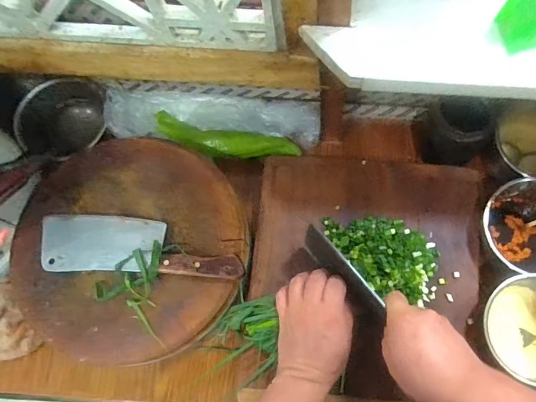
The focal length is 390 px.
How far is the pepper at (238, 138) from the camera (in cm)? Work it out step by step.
Edges: (155, 120), (302, 153)
Physical size ≈ 23.0 cm
Size in pixels = √((302 - 155)² + (153 - 120)²) = 151 px
Depth = focal length · physical size / size in pixels = 390 · 23.0 / 151 = 59.4 cm
